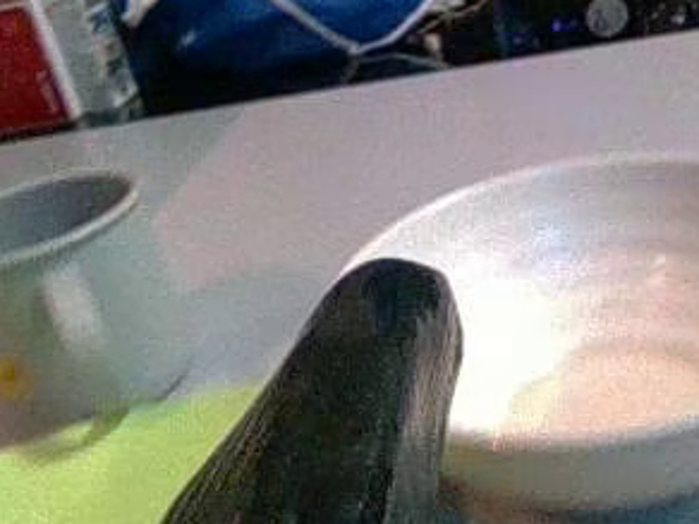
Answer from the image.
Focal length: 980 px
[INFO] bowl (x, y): (618, 317)
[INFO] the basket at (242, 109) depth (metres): not in the image
